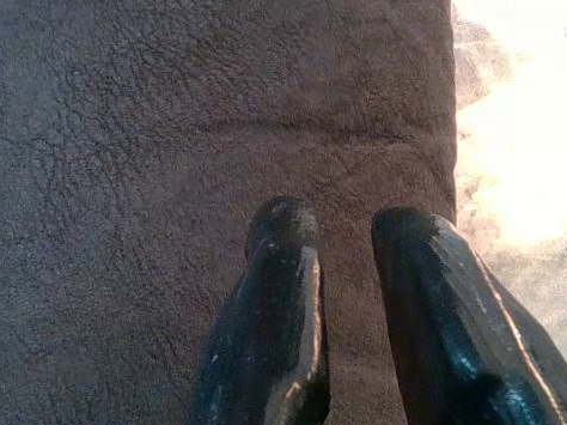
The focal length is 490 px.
How far away from the viewer does the point at (531, 342) sit?

6.0 centimeters

How far away from the viewer does the point at (48, 11) sit?

17.2 centimeters

How far away from the viewer does the point at (178, 132) sit?

14.8 centimeters

How far away from the viewer does the point at (20, 235) sit?

14.4 centimeters

How far away from the viewer does the point at (251, 195) sit?

14.3 centimeters

How far away from the viewer does the point at (494, 168) sit?

72.1 centimeters

